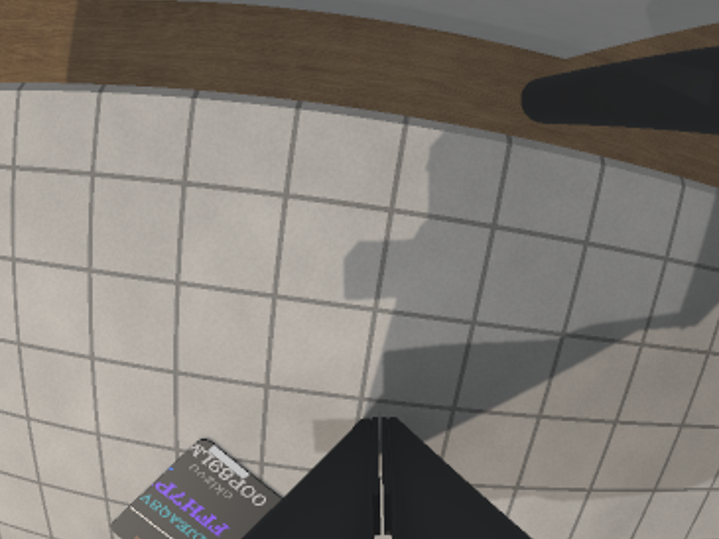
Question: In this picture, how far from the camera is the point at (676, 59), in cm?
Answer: 47 cm.

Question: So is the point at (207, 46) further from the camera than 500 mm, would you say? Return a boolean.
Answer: True

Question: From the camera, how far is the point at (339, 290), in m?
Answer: 0.13 m.

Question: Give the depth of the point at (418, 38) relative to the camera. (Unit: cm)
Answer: 97 cm.

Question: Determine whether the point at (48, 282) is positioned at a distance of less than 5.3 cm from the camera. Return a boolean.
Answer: False

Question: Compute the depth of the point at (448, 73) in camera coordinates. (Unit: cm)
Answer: 99 cm.

